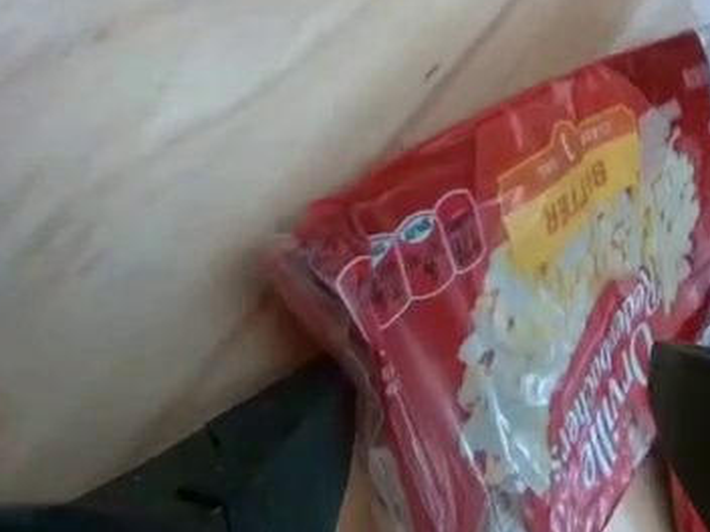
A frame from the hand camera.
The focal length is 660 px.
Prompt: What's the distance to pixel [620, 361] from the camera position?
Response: Roughly 5.7 inches from the viewpoint.

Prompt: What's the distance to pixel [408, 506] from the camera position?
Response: Roughly 4.1 inches from the viewpoint.

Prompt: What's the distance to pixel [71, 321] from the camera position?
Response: Roughly 3.2 inches from the viewpoint.

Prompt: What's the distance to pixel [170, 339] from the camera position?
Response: Roughly 3.5 inches from the viewpoint.

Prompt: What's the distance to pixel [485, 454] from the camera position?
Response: Roughly 4.4 inches from the viewpoint.

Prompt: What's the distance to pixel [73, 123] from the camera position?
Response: Roughly 3.1 inches from the viewpoint.

